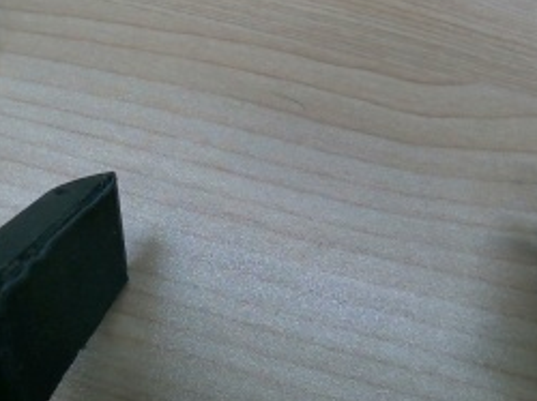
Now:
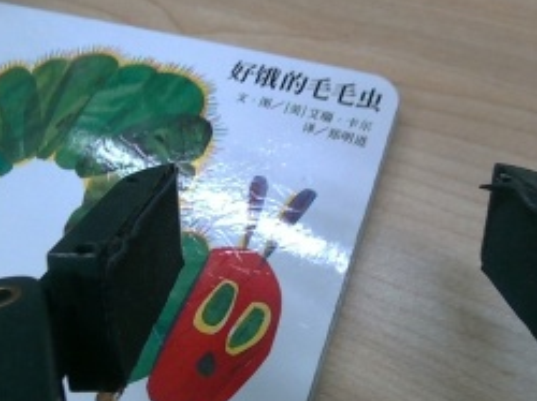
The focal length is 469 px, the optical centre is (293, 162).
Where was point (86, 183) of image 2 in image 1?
out of view
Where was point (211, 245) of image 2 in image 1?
out of view
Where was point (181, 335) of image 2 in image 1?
out of view
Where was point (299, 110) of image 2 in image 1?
out of view
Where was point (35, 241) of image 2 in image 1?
out of view
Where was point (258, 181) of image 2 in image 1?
out of view
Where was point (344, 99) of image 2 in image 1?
out of view
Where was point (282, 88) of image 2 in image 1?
out of view
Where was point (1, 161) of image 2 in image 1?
out of view
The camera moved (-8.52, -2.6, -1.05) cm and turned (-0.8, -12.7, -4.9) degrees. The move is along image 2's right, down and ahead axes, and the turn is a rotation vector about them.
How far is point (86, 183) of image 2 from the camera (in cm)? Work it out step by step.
Match in image 1: out of view, so can't triangulate
Depth by eye ~ 14.3 cm
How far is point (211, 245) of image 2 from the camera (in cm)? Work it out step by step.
Match in image 1: out of view, so can't triangulate
Depth by eye ~ 12.8 cm
